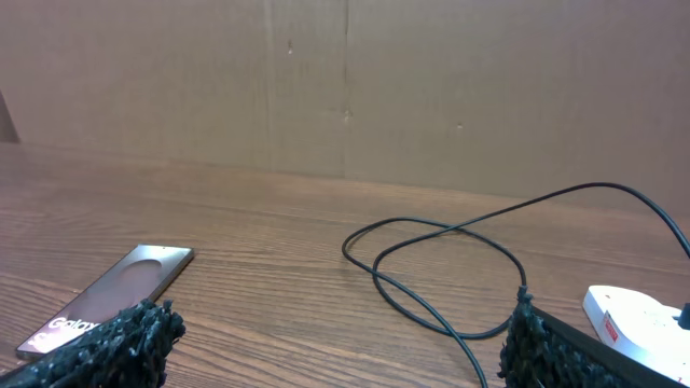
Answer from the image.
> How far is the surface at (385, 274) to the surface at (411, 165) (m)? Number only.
0.267
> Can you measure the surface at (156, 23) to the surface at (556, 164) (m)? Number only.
0.738
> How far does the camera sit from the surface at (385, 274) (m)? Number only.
0.403
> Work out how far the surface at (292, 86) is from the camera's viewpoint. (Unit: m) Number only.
0.618
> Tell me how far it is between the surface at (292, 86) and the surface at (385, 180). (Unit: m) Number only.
0.235
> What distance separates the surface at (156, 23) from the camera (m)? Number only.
0.637
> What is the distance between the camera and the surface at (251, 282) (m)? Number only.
0.389
